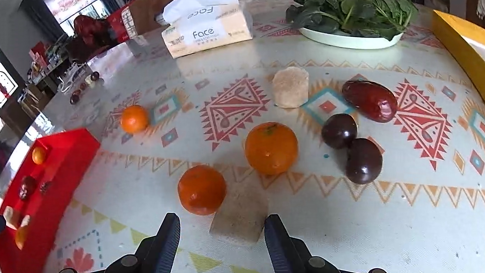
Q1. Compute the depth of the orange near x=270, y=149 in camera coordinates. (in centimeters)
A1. about 13.4 centimeters

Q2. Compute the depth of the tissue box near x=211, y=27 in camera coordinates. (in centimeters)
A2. about 28.5 centimeters

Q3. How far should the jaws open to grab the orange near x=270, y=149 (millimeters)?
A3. about 35 millimeters

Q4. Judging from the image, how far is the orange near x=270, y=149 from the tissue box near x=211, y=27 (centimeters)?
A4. about 25.0 centimeters

